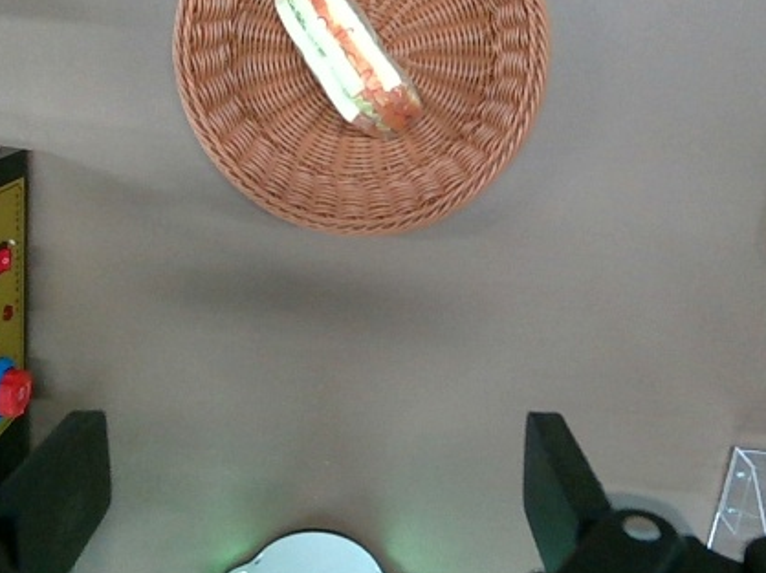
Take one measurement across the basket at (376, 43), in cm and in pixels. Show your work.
Real size ≈ 29.1 cm
Opposite edges: (175, 43), (547, 43)
Size in pixels = 547 − 175 = 372 px
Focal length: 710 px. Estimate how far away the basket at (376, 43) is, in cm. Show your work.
Depth = focal length × real size ÷ size in pixels = 710 × 29.1 ÷ 372 = 55.5 cm
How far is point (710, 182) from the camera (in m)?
0.636
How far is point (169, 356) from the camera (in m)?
0.679
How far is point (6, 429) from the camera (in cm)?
64.6
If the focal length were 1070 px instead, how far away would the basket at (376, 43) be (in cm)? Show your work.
Depth = focal length × real size ÷ size in pixels = 1070 × 29.1 ÷ 372 = 83.7 cm
